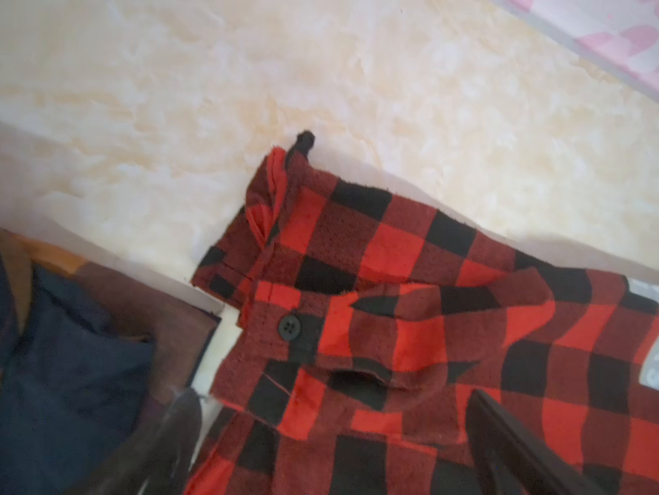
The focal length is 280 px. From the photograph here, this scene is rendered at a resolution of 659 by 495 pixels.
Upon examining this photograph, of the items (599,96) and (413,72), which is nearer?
(413,72)

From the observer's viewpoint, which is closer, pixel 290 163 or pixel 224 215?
pixel 290 163

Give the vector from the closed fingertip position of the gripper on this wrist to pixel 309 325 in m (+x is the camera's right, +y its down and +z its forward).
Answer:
(-0.011, -0.010, 0.063)

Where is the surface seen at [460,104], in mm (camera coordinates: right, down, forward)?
(111, -112, 233)

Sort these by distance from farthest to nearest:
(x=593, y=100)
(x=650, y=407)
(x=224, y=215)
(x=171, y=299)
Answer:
1. (x=593, y=100)
2. (x=650, y=407)
3. (x=224, y=215)
4. (x=171, y=299)

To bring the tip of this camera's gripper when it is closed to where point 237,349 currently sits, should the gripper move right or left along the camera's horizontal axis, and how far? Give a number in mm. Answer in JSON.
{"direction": "left", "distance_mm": 48}

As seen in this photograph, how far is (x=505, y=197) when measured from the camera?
0.759 ft

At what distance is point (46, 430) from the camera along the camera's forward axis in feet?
0.419

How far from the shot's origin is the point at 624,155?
257mm

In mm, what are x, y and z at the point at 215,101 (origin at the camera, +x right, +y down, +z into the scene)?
(-82, -98, 199)

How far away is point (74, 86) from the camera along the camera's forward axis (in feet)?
0.605

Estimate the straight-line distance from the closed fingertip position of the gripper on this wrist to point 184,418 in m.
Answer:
0.045

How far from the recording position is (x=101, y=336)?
0.135 m

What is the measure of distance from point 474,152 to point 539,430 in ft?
0.672

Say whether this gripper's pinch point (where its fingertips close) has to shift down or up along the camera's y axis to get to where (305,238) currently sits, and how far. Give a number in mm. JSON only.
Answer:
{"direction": "up", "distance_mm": 56}

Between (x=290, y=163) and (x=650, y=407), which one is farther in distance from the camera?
(x=650, y=407)

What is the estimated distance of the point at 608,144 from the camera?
255 mm

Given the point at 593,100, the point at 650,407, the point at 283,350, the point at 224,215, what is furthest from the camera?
the point at 593,100

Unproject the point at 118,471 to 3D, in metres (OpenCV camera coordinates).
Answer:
(-0.048, 0.047, 0.062)

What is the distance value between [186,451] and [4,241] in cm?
14.4

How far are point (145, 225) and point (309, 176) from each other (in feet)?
0.371

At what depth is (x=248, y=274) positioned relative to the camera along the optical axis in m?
0.180

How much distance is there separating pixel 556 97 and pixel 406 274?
217mm

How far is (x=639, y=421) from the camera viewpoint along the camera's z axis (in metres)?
0.211

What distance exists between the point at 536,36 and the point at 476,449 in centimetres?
32.6

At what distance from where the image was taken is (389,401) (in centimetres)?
16.6

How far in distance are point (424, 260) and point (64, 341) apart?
8.22 inches
